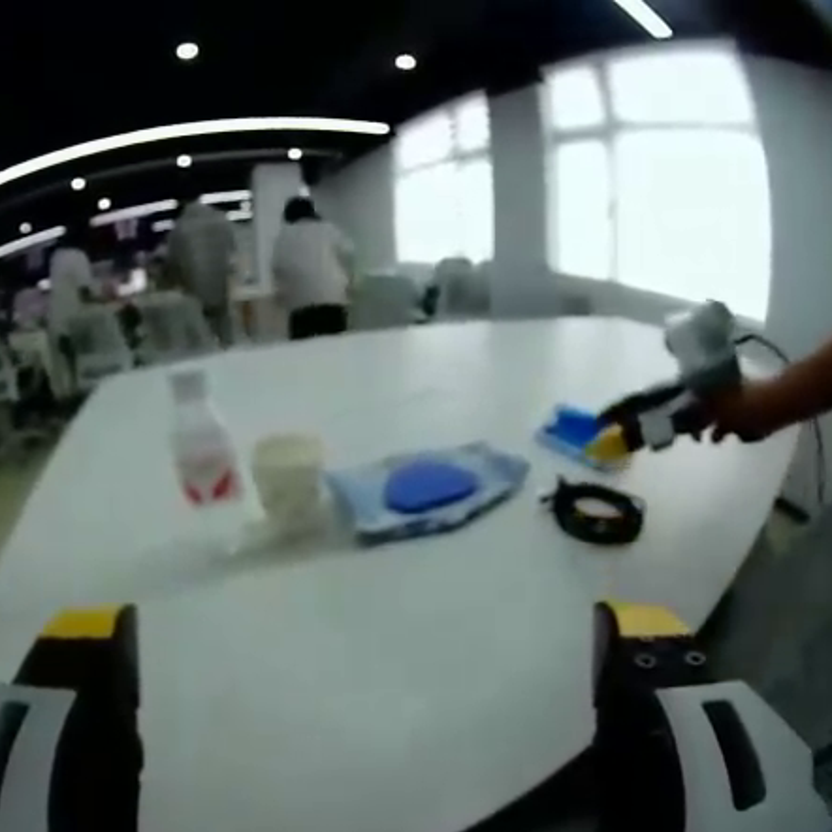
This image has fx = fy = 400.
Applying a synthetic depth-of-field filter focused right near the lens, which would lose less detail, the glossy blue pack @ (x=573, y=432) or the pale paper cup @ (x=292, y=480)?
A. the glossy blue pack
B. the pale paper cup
B
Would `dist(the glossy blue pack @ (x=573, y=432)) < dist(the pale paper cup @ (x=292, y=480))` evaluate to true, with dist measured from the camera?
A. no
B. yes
A
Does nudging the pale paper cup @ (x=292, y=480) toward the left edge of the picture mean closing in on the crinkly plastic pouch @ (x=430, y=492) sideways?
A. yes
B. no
B
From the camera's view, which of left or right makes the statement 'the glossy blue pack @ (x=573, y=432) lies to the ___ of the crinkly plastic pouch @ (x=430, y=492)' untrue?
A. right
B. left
B
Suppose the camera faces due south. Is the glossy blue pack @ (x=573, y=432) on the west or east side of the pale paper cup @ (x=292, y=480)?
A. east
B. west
B
